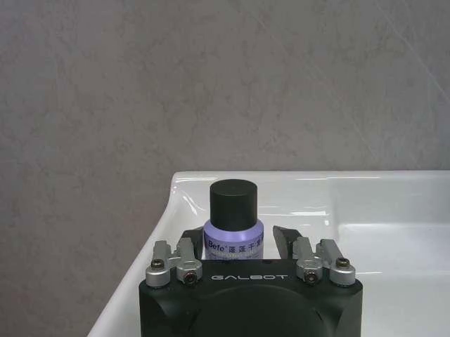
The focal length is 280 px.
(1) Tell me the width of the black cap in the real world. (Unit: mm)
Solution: Looks like 32 mm.
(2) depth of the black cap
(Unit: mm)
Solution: It's 182 mm away.
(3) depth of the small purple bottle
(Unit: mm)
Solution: Estimated at 187 mm.
